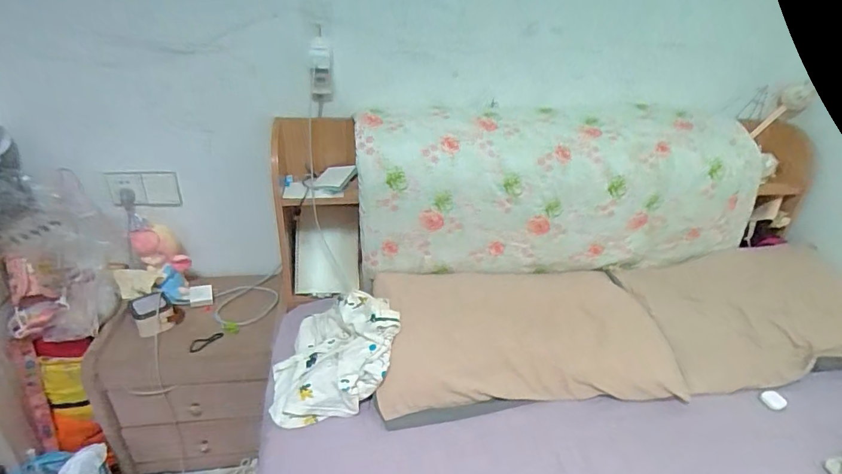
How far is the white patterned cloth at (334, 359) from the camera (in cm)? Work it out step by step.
Endpoints: (373, 296), (289, 429)
Real span ≈ 34.6 cm
Apparent span = √((373 − 289)² + (429 − 296)²) = 157 px
Focal length ≈ 460 px
Depth = focal length × real span ÷ apparent span = 460 × 34.6 ÷ 157 = 101.4 cm
